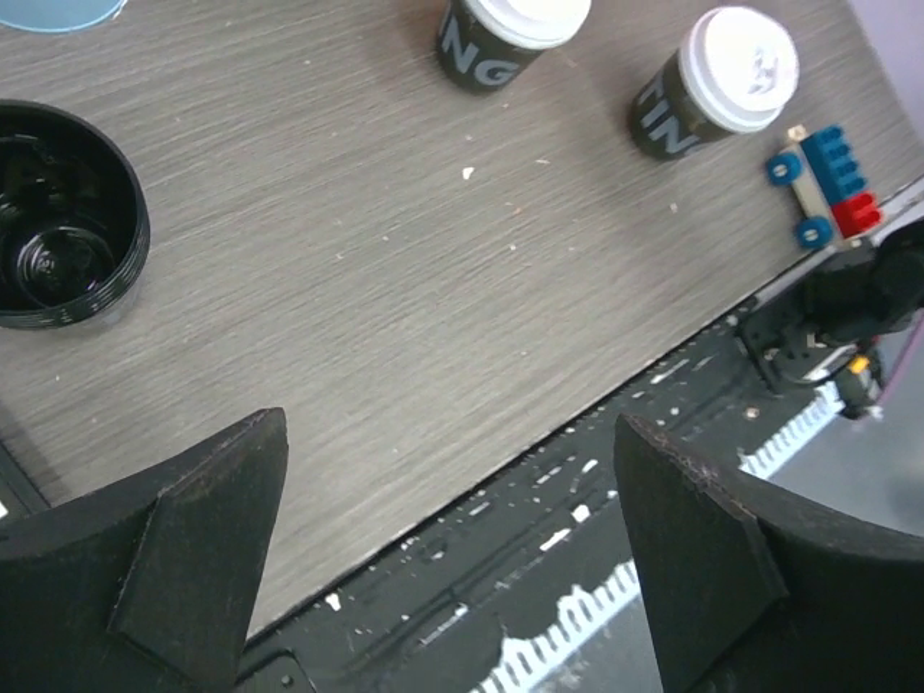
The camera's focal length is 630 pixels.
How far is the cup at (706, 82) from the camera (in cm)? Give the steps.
Physical size ≈ 8.2 cm
Opposite edges: (672, 55), (763, 129)
Size in the image = sqrt((763 - 672)^2 + (129 - 55)^2) = 117 px
Distance from the camera = focal length * physical size / size in the image = 630 * 8.2 / 117 = 44.2 cm
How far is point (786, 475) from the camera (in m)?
0.52
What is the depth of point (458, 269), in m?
0.44
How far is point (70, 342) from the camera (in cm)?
34.3
